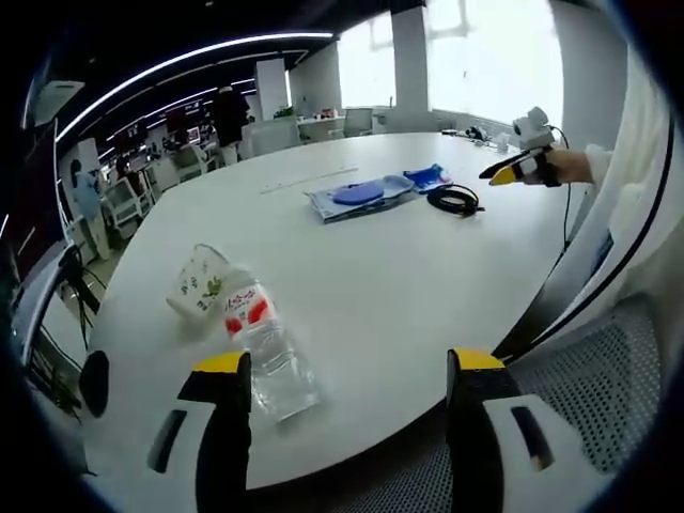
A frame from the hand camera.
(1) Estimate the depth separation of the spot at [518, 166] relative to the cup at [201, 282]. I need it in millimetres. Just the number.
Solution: 73
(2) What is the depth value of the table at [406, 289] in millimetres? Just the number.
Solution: 256
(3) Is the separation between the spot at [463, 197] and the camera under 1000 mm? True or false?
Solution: true
